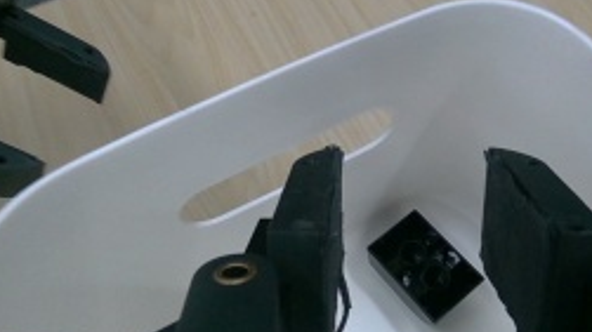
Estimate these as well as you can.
Input: the black brick at column 425, row 264 broader than 2 cm
Return a boolean.
Output: true
Input: Report the longest visible dimension of the black brick at column 425, row 264. Answer in cm.
Output: 4.6 cm
